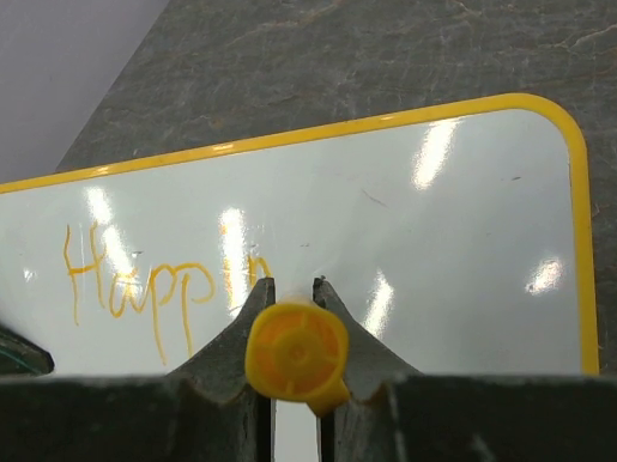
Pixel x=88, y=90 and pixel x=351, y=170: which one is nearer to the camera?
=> pixel x=351, y=170
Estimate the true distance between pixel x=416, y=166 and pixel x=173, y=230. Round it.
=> 13 centimeters
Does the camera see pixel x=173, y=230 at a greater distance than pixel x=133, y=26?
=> no
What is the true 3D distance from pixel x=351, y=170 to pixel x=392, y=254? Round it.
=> 4 centimeters
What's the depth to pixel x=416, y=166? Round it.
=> 19 centimeters
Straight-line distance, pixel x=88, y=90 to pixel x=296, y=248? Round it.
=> 66 centimeters
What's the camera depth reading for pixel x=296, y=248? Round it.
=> 22 centimeters
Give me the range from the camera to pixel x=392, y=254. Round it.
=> 20 centimeters
